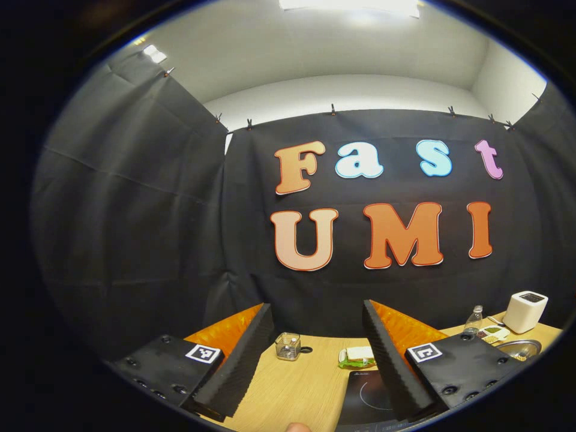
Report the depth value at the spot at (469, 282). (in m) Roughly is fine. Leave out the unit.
0.52

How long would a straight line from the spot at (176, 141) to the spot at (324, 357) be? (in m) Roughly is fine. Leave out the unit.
1.20

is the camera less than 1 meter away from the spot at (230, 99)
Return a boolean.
False

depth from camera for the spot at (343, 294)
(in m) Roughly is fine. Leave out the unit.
0.75

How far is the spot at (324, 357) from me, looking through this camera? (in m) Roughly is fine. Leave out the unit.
0.51

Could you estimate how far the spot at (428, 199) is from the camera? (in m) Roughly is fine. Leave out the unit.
0.69

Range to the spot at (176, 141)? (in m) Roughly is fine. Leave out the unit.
0.74

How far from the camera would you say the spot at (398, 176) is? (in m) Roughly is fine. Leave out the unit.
0.78

